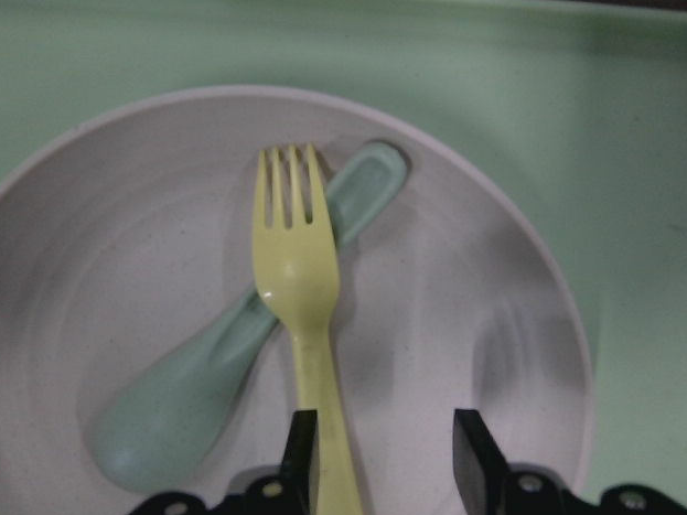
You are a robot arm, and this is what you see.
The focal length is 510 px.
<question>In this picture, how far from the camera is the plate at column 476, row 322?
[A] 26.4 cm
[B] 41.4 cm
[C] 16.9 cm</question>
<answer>C</answer>
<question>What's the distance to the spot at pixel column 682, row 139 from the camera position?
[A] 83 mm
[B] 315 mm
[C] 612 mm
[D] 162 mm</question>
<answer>D</answer>
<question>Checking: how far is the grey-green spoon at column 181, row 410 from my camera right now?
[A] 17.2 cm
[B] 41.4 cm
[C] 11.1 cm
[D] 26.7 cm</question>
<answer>A</answer>
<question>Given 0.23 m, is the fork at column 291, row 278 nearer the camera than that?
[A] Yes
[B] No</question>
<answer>A</answer>
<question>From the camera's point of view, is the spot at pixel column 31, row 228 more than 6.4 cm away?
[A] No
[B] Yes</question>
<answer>B</answer>
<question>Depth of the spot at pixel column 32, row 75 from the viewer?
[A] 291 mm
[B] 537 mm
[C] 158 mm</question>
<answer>C</answer>
